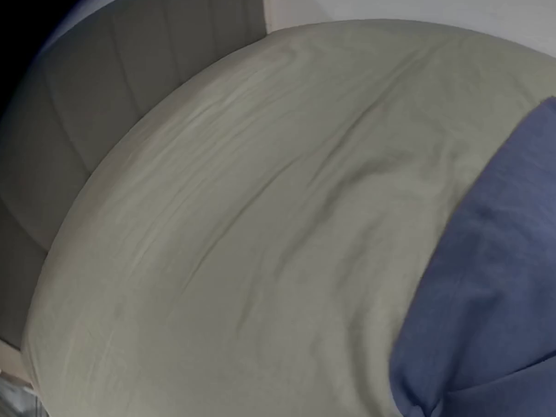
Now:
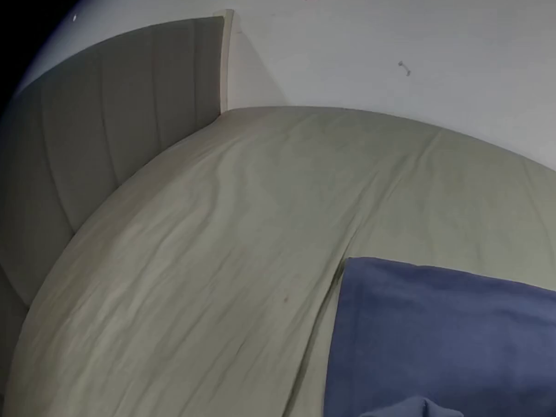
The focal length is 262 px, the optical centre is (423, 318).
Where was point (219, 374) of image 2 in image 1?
[312, 100]
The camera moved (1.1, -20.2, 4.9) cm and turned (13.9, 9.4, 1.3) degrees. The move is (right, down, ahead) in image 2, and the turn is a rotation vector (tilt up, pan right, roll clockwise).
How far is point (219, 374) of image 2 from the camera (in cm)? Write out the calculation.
Match in image 1: (312, 100)
Lens distortion: too large to triangulate
Depth ≈ 15.5 cm
